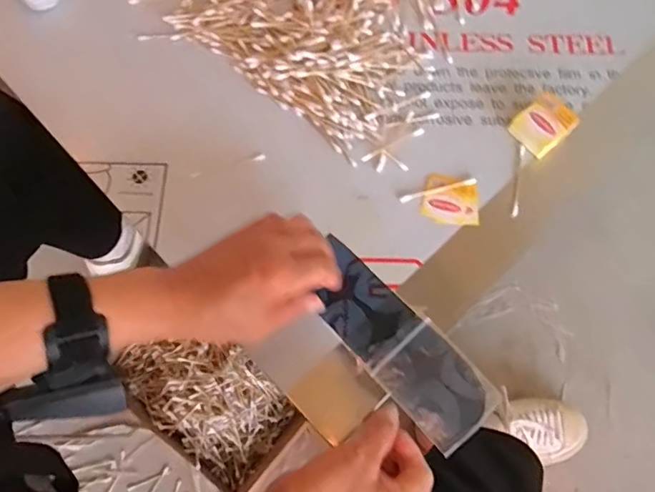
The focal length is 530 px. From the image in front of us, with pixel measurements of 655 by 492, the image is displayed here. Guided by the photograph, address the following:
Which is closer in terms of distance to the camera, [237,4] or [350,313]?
[350,313]

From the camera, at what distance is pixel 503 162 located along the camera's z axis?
49.4 cm

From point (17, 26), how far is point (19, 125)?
4.54 inches

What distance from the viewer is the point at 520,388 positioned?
0.85 m

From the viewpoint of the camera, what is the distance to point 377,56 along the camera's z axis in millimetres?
520

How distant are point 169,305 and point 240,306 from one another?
0.149 feet

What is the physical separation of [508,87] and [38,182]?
18.83 inches

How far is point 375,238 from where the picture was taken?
46.8 cm

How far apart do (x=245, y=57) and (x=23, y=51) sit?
0.23 m

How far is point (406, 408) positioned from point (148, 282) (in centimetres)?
22.1

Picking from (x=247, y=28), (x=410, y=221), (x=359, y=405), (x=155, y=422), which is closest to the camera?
(x=359, y=405)

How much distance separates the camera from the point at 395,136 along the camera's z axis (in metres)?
0.50

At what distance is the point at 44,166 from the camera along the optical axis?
538mm

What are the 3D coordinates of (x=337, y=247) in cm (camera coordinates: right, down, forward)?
(0.8, 0.2, 46.5)

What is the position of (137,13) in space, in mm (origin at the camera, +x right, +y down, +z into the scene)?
(-194, -238, 541)

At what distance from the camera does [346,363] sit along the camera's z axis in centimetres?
43.4

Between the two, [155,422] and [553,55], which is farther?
[155,422]

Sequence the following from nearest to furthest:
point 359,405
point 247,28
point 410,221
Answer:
1. point 359,405
2. point 410,221
3. point 247,28

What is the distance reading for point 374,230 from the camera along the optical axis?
18.54 inches

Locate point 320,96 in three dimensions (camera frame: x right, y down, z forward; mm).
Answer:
(-6, -139, 494)

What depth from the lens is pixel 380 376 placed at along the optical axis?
1.404 ft

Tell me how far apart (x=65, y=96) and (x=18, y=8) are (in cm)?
11.7

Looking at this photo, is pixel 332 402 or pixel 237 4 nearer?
pixel 332 402
